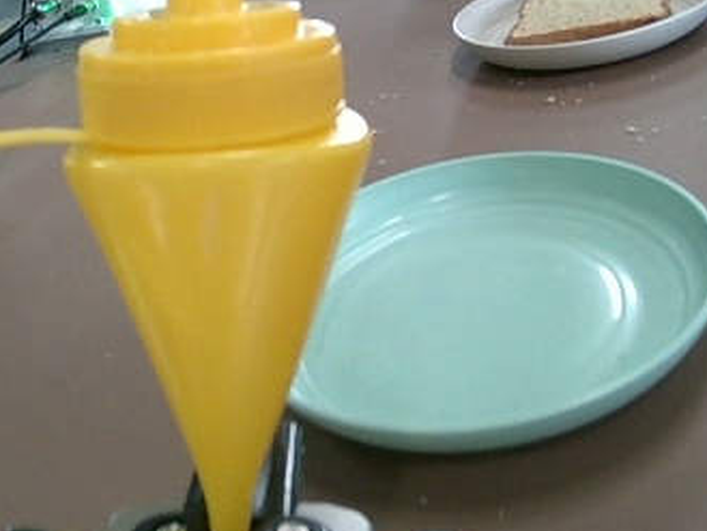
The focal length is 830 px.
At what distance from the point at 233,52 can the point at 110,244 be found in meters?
0.03

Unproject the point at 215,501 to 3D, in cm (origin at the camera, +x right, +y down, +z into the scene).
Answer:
(-2.1, 3.6, 13.1)

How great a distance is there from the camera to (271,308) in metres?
0.12

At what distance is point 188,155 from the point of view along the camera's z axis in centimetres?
11.0

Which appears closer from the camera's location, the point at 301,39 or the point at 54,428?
the point at 301,39

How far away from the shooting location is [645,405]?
29.8cm

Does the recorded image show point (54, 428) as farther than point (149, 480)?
Yes

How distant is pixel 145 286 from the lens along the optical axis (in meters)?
0.12

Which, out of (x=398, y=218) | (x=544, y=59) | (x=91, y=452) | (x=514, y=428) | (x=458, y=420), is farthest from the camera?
(x=544, y=59)

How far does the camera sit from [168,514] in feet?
0.42

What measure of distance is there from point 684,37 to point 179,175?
0.55 meters

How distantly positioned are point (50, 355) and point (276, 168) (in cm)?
34.3

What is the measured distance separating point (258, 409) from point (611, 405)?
180 millimetres

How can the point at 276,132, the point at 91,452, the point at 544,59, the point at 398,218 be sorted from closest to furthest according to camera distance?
the point at 276,132, the point at 91,452, the point at 398,218, the point at 544,59

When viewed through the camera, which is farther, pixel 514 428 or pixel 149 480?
pixel 149 480

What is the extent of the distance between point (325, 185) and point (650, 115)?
416 millimetres

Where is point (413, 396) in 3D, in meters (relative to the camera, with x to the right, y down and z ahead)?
(0.022, 0.048, 0.320)

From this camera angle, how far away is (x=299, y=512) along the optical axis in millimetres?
135

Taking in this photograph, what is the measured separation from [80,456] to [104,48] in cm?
26.9

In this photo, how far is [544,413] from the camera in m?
0.27

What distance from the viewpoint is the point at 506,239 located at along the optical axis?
0.40 m

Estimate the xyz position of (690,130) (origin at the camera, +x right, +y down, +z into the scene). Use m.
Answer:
(0.185, -0.075, 0.459)

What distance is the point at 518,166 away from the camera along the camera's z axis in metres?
0.42
